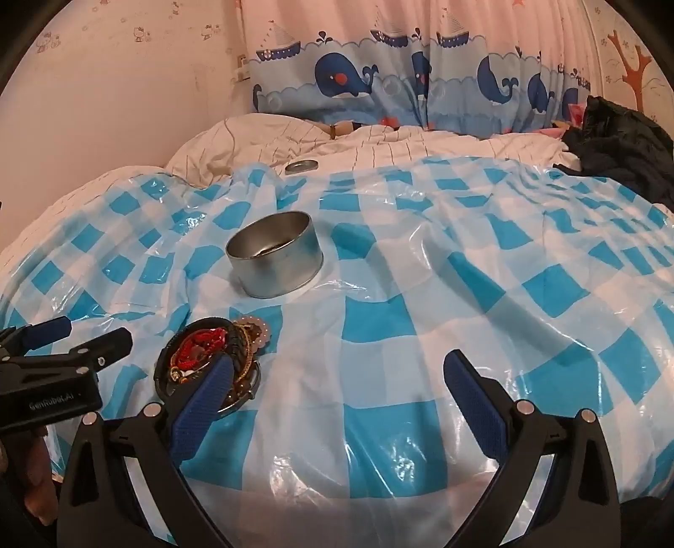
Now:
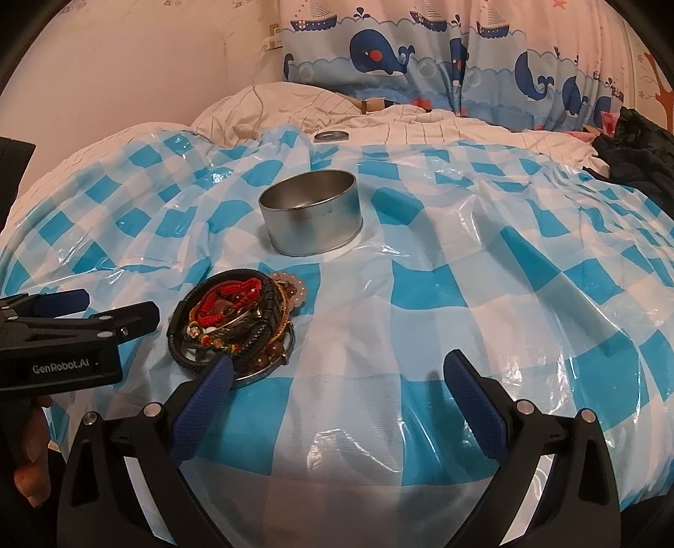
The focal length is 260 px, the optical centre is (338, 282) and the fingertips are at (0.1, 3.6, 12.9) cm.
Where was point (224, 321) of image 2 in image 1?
[199, 365]
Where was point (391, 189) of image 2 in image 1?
[348, 224]
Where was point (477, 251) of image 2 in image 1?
[428, 278]
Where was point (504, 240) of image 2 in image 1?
[452, 265]
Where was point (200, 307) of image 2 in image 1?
[179, 353]
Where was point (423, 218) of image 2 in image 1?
[375, 251]
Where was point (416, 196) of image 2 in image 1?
[372, 228]
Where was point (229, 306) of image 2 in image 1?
[202, 352]
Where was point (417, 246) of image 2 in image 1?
[373, 278]
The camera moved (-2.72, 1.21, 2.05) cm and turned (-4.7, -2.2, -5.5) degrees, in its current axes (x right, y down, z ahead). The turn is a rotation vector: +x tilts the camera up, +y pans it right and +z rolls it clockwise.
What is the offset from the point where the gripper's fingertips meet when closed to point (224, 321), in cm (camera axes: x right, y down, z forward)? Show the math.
Match in image 1: (199, 365)
Lens distortion: too large to triangulate
Depth ≈ 13.9 cm
Right of the camera ≈ -6.6 cm
Down from the camera ≈ 2.2 cm
From the fingertips = (right, down, depth) − fingertips = (-6.6, 2.2, 13.9) − (0.1, 3.6, 12.9) = (-6.7, -1.4, 1.0) cm
Between the fingers? no
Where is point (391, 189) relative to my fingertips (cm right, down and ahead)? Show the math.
Match in image 1: (348, 224)
Lens distortion: too large to triangulate
Depth ≈ 26.1 cm
Right of the camera ≈ 5.7 cm
Down from the camera ≈ -10.0 cm
From the fingertips = (right, down, depth) − fingertips = (5.7, -10.0, 26.1) − (0.1, 3.6, 12.9) = (5.6, -13.6, 13.2) cm
Between the fingers? no
